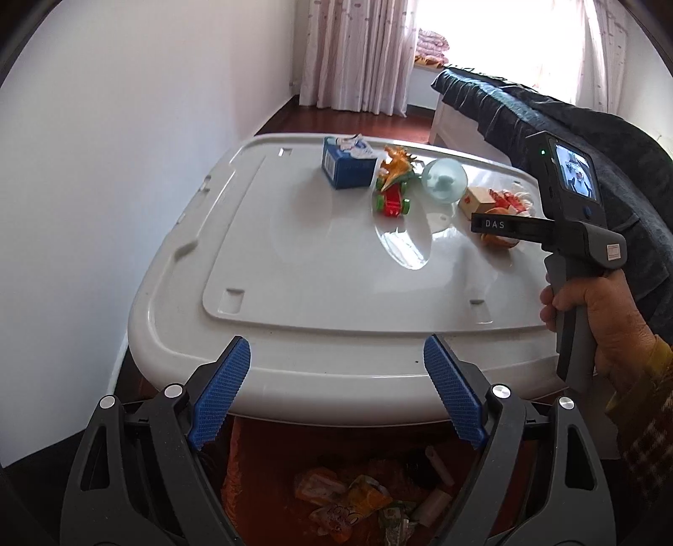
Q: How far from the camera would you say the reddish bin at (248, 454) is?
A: 203 millimetres
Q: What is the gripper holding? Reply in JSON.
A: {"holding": null}
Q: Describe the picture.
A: A wide-angle view shows an open gripper with blue pads facing a white plastic surface with a blue box, toys and other small items at its far side, while a hand on the right holds a similar device with a screen.
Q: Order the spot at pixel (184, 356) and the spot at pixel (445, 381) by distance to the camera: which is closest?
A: The spot at pixel (445, 381)
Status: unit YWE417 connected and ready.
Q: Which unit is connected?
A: The connected unit is YWE417.
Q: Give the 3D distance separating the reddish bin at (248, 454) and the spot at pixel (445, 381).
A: 226 millimetres
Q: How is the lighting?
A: Bright, overexposed window; darker foreground below
